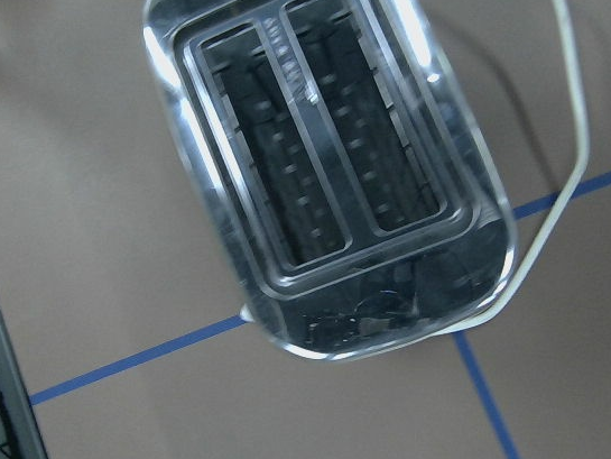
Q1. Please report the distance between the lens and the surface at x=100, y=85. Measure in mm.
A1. Roughly 531 millimetres.

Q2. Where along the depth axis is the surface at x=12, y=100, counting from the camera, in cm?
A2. Close to 55.0 centimetres.

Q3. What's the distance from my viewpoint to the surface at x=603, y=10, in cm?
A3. Roughly 44.0 centimetres from the viewpoint.

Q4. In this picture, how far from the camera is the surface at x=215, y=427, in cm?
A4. 46.7 centimetres from the camera.

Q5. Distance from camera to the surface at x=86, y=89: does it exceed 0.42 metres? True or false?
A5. true

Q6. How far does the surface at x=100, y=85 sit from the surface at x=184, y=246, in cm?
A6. Estimated: 19.1 centimetres.

